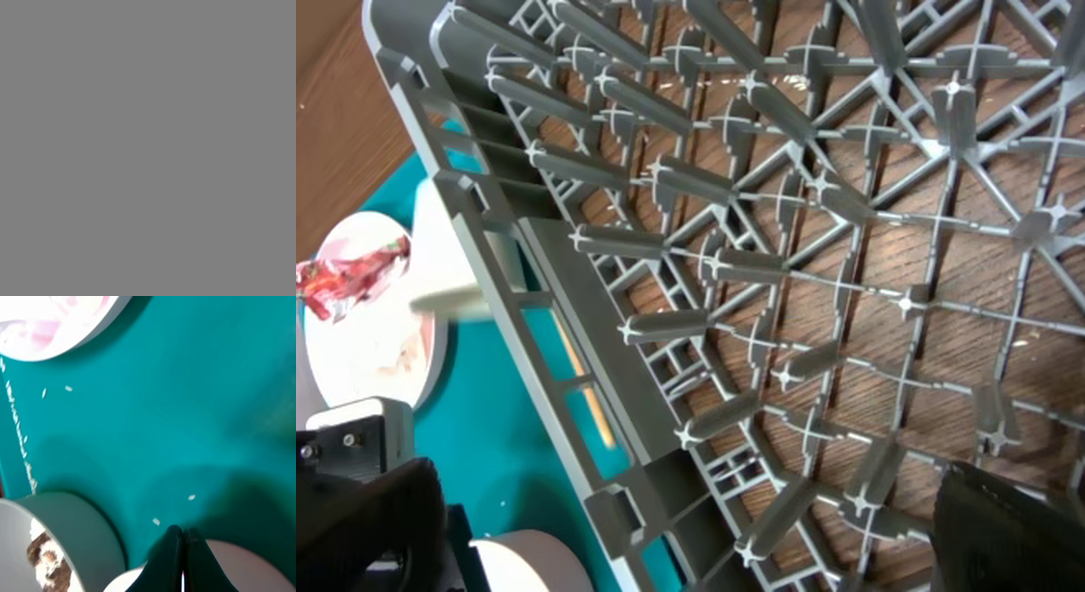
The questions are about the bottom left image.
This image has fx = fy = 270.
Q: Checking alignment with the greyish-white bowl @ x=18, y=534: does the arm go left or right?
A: left
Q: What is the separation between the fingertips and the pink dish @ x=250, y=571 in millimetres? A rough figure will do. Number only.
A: 60
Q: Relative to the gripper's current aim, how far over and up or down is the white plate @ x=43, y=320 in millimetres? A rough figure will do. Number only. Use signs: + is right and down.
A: [-88, -69]
